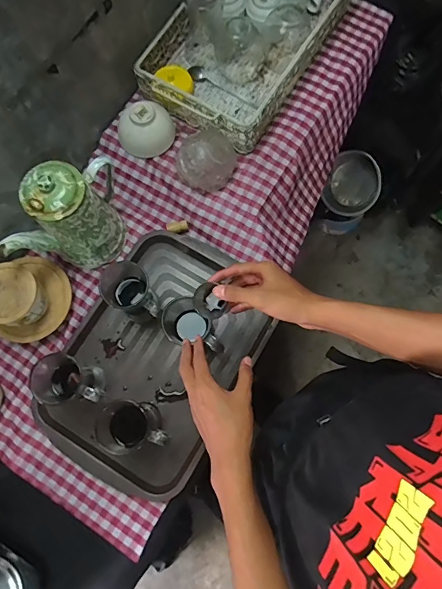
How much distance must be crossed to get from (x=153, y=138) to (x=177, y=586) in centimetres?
135.2

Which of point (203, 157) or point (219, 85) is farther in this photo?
point (219, 85)

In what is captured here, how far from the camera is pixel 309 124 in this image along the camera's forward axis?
786 mm

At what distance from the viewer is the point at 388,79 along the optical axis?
1.004 m

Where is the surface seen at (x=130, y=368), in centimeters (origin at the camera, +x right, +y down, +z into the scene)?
(-16.5, 13.4, 72.9)

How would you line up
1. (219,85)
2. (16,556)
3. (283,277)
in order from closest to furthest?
(283,277), (16,556), (219,85)

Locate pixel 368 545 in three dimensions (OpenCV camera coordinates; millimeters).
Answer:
(91, 154, 247)

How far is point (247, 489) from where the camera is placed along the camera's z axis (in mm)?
407

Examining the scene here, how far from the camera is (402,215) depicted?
1.521 m

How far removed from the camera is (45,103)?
633mm

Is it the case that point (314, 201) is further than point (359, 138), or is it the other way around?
point (359, 138)

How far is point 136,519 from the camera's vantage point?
0.669 metres

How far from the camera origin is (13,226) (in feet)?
2.304

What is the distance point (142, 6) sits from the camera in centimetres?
70.8

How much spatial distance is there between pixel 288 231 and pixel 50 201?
44.1cm

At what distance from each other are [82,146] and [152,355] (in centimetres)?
42.2

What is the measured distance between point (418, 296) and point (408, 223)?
0.917 ft

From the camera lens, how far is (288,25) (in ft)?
2.427

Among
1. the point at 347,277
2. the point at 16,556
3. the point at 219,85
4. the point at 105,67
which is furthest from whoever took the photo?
the point at 347,277

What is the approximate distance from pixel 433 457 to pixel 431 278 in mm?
1423

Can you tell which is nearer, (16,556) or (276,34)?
(16,556)

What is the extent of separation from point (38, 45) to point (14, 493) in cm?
70.1

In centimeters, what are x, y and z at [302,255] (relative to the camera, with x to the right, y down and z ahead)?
(31.8, -15.1, 156.6)
